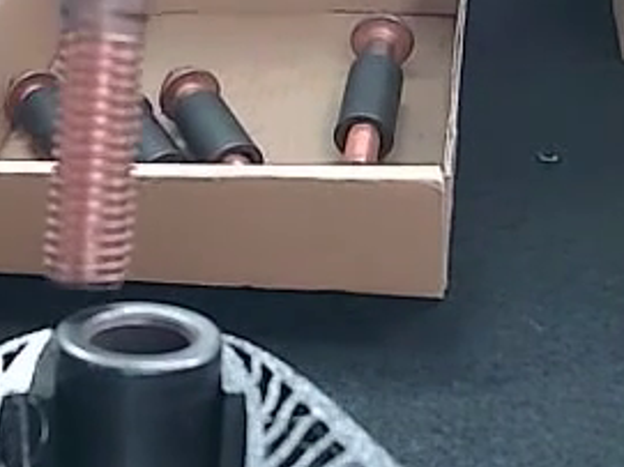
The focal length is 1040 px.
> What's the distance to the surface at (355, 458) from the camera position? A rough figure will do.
11 centimetres.
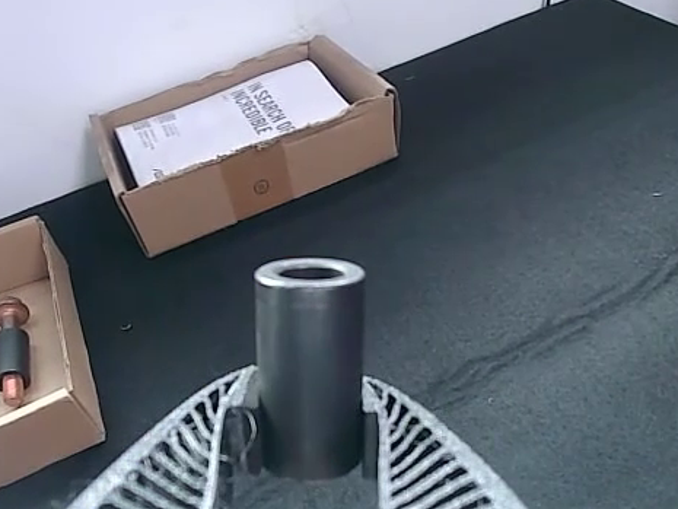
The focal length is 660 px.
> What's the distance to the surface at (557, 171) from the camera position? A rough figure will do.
42 centimetres.
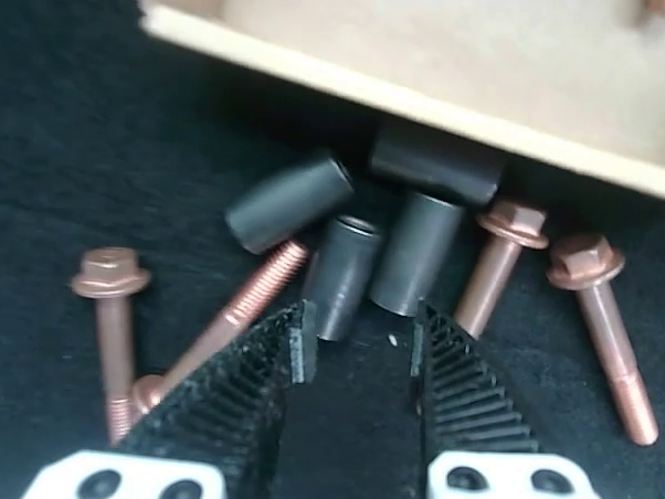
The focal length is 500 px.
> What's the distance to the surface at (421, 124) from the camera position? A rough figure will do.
14 centimetres.
